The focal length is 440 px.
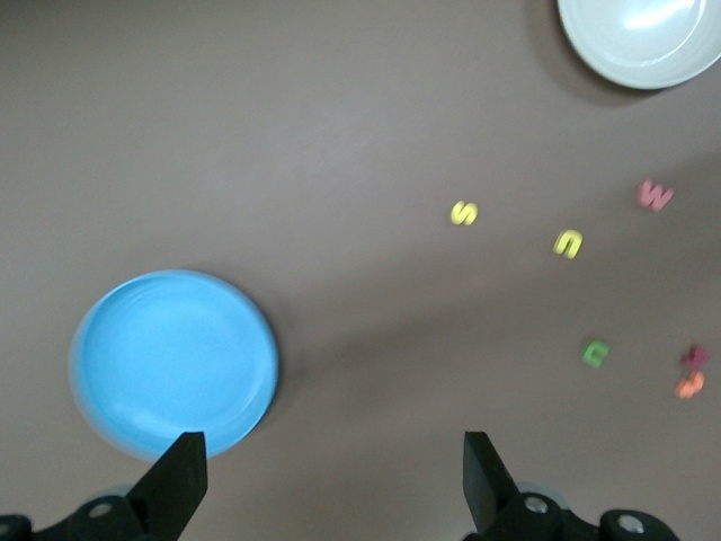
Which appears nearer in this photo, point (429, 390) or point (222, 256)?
point (222, 256)

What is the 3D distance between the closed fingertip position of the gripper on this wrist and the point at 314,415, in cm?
32.9

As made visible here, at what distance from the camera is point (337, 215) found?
17.74 inches

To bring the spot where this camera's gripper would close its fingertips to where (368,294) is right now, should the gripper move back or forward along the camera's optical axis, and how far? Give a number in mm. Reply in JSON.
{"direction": "forward", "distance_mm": 299}

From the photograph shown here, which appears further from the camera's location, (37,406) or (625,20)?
(37,406)

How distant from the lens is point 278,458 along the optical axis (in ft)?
1.58

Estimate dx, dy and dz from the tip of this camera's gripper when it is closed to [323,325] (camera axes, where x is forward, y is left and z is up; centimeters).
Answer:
(30.1, 3.2, 0.9)

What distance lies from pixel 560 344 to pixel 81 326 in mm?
514

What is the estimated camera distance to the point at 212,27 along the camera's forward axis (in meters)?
0.42

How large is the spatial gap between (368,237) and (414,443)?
0.24 metres

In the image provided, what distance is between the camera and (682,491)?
520 millimetres

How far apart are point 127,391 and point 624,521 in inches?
18.69

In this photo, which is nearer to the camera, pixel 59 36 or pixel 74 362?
pixel 59 36

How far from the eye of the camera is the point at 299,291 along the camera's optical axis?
0.46m

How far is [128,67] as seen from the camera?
41.9 cm

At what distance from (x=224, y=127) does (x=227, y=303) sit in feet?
0.58

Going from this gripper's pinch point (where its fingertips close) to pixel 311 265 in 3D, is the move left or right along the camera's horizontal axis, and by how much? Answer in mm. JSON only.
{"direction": "left", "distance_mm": 44}

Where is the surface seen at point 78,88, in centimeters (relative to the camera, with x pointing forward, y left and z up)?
(41.9, 27.7, 18.1)

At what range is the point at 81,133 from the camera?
425mm

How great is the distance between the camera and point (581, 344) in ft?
1.60

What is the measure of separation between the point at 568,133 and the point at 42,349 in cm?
59.4

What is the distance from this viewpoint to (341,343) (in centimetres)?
46.9

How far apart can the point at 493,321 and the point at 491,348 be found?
1.20 inches

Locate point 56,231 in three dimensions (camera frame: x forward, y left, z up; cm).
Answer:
(43.6, 30.9, 4.4)

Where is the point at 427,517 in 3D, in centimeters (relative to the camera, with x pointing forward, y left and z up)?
(50.2, -7.4, -28.1)
